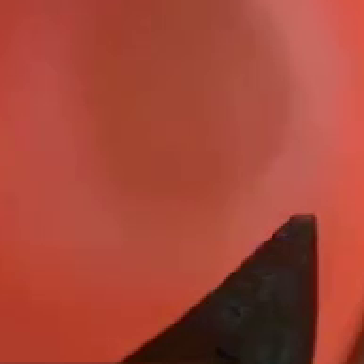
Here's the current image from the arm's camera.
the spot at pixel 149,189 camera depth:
0.166m
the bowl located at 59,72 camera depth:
0.168m
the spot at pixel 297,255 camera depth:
0.085m
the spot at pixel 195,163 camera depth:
0.160m
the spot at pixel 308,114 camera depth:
0.138m
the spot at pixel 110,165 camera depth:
0.169m
